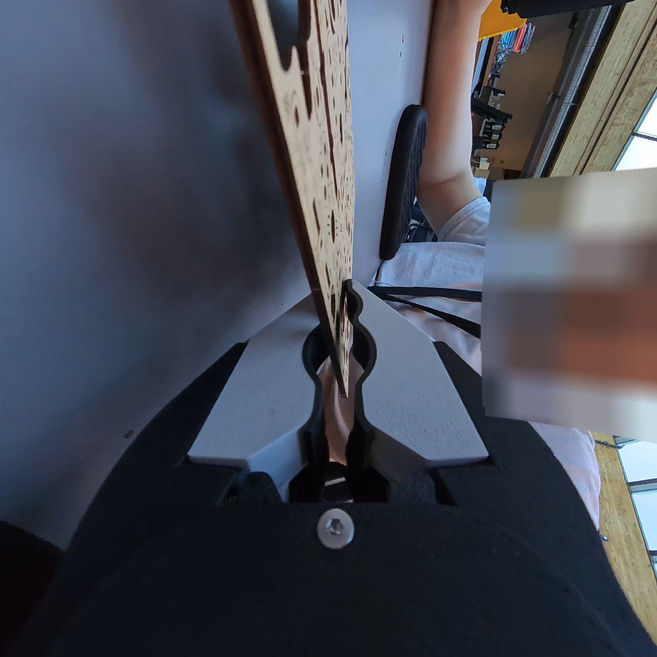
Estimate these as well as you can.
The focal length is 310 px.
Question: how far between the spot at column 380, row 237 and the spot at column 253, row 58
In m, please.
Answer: Roughly 0.357 metres in a straight line.

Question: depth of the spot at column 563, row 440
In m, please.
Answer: That's 0.284 metres.

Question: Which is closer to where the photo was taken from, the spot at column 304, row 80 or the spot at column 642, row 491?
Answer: The closer one is the spot at column 304, row 80.

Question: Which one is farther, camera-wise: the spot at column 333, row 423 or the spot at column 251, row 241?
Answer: That would be the spot at column 333, row 423.

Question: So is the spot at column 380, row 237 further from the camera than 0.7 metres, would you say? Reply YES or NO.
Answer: NO.

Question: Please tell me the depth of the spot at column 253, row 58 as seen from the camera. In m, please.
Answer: 0.045 metres or so.

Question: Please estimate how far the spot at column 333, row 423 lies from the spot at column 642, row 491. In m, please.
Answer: I get 5.840 metres.

